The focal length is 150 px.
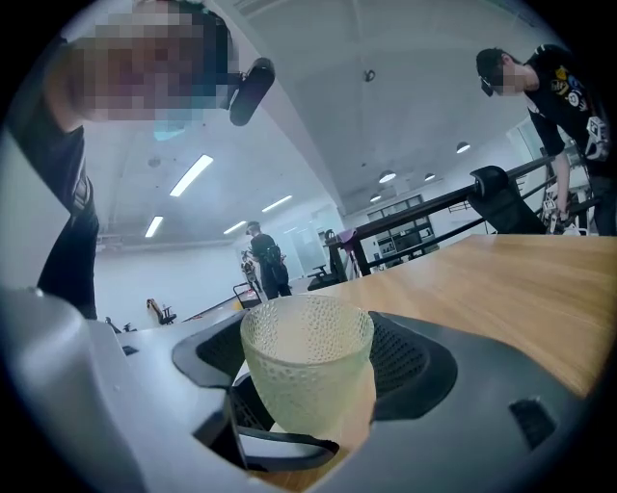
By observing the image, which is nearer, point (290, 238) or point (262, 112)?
point (262, 112)

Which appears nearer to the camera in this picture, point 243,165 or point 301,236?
point 243,165

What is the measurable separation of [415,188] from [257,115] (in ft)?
20.326

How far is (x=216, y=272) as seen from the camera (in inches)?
224.52

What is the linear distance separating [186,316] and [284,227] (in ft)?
17.025

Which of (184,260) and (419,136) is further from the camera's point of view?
(184,260)

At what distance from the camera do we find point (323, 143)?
3096 millimetres

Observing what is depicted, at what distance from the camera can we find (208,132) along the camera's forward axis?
1909 millimetres

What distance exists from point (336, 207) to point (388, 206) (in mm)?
2469

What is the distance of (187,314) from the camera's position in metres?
4.130

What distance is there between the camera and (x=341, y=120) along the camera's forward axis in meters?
2.523

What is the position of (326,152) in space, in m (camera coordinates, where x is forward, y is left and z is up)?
(3.426, -0.435, 2.366)

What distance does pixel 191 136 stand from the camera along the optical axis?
1.779m

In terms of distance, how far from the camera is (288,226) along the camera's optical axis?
5816mm

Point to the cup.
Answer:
(308, 371)

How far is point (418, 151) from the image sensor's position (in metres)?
4.051

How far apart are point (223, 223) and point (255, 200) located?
1.912 metres

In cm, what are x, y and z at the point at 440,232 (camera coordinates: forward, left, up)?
(492.8, -552.0, 44.4)
